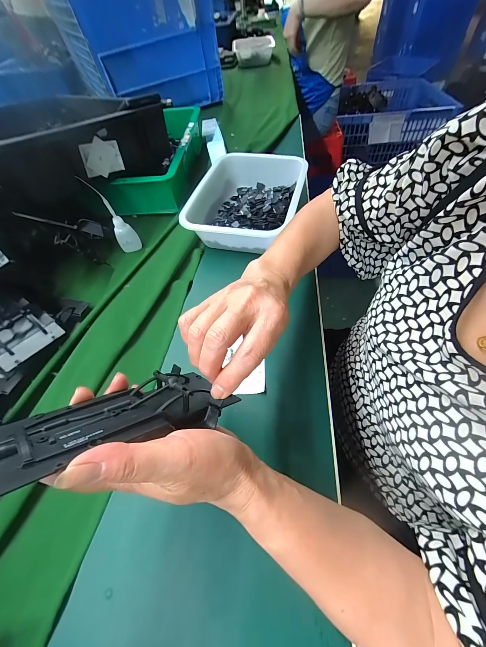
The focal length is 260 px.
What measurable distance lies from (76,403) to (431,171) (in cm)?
34.8

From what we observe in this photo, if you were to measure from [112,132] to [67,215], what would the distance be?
0.16 meters

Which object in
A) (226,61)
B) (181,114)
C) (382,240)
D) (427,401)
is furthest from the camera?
(226,61)

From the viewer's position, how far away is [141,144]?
0.50m

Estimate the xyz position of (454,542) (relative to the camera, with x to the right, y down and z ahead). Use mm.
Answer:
(173, 178, 217)

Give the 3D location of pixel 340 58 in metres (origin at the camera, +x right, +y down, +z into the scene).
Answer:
(0.403, -1.098, 1.013)

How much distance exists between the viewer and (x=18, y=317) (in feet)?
1.10

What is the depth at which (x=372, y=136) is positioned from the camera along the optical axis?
1529 mm

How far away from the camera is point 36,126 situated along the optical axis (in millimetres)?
614

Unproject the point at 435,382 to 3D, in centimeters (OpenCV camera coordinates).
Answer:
(15.6, 4.8, 20.9)

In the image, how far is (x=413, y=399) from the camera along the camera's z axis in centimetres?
24.0

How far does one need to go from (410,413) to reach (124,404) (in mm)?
246

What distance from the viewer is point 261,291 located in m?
0.21

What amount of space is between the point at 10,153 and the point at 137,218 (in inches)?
7.89

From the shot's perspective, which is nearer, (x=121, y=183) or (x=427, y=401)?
(x=427, y=401)

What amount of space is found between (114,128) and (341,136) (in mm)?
1335

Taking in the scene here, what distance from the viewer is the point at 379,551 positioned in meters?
0.20

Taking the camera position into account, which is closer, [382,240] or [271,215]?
[382,240]

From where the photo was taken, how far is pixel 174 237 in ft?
1.51

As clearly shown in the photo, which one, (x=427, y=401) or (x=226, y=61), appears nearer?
(x=427, y=401)

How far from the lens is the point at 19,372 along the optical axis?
1.123 feet

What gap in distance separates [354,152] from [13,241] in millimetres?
1932

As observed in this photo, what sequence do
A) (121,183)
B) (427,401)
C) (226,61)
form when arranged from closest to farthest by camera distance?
1. (427,401)
2. (121,183)
3. (226,61)
